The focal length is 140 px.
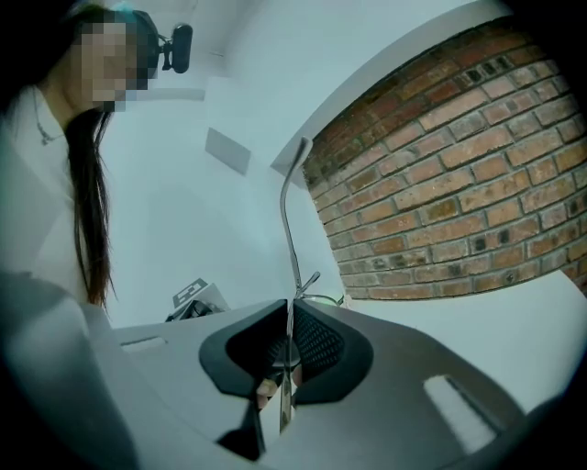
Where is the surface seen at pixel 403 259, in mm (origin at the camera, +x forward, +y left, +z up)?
(374, -350, -85)

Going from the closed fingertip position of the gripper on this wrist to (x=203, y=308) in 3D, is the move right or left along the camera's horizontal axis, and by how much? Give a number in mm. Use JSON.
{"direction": "left", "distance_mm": 92}

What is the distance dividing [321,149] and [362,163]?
0.648ft

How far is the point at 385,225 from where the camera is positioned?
1.324ft

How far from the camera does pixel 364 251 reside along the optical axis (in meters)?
0.480

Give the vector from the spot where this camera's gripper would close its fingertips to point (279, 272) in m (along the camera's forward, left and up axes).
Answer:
(0.414, 0.051, -0.099)

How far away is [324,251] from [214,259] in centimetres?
43.9

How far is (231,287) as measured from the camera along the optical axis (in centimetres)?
45.3

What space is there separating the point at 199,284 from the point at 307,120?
0.499m

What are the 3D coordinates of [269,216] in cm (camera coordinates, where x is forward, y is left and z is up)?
(54.4, 10.1, 6.7)

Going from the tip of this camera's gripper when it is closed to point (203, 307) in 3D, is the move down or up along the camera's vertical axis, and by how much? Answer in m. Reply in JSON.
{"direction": "down", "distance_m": 0.028}

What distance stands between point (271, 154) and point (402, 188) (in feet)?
1.606

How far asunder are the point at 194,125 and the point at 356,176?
0.831 m

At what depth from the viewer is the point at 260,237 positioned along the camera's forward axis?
0.552 metres

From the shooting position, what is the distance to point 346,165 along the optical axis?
18.26 inches

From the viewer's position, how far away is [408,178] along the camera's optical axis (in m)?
0.321

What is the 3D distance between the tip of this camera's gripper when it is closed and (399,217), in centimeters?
43.2

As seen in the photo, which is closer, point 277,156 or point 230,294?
point 230,294

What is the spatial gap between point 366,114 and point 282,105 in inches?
11.43

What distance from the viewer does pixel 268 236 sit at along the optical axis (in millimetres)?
555

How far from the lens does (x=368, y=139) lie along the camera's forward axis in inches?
14.89

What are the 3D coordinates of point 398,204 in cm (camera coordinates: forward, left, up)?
(36.0, -31.8, 8.8)

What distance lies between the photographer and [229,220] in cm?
51.2

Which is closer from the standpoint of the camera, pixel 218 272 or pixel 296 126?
pixel 296 126

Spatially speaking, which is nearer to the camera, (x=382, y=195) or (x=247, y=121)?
(x=382, y=195)
